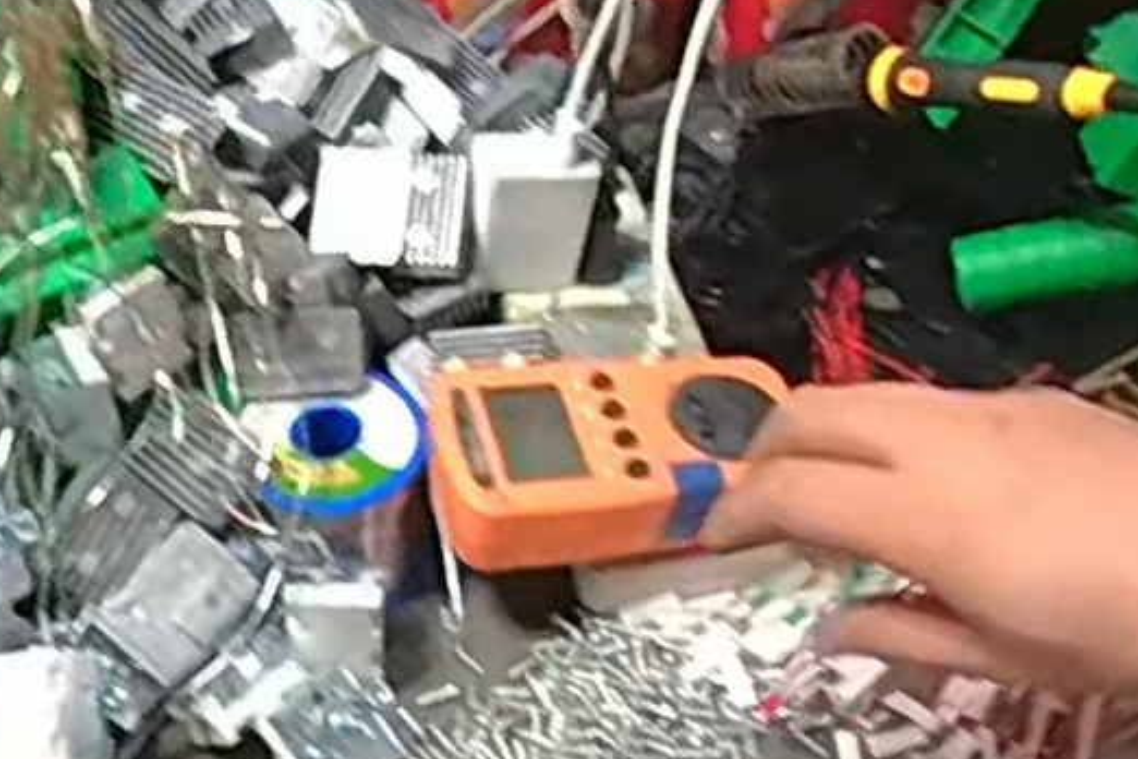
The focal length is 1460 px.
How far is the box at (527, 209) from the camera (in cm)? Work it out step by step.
Opposite edges: (535, 128), (535, 294)
Physical size ≈ 6.7 cm
Apparent size = 294 - 128 = 166 px
Distance from the camera = focal length × physical size / apparent size = 1460 × 6.7 / 166 = 58.9 cm
